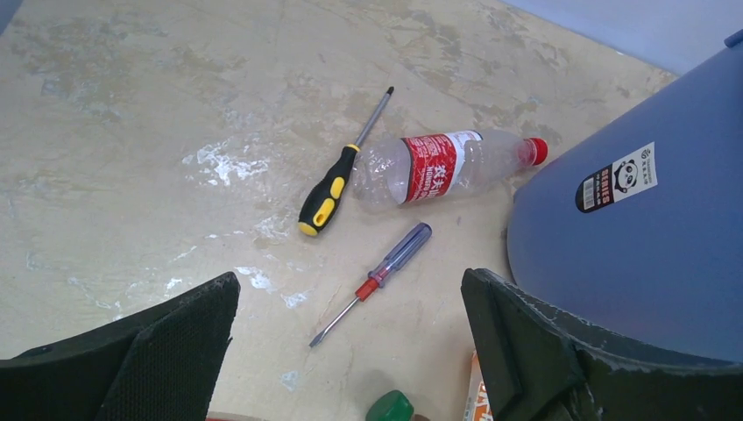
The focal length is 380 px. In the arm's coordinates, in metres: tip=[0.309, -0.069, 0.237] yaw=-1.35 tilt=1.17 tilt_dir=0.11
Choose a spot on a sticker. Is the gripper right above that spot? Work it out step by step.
Sticker: pixel (626, 177)
Going straight down, the gripper lands at: (307, 310)
Error right in the picture ≈ 0.186 m
Error up in the picture ≈ 0.077 m
Picture right, in the arm's axes = (cos(yaw), sin(yaw)) = (cos(-1.35), sin(-1.35)) = (0.219, -0.976)
Picture up, in the arm's axes = (-sin(yaw), cos(yaw)) = (0.976, 0.219)
Move = error right × picture right + error up × picture up = 0.186 × (0.219, -0.976) + 0.077 × (0.976, 0.219) = (0.116, -0.165) m
Target = tip + move = (0.309, -0.069) + (0.116, -0.165) = (0.425, -0.234) m
Distance to move = √(0.116² + (-0.165)²) = 0.202 m
Lined up (within 0.02 m)? 0.202 ≥ 0.02, so no
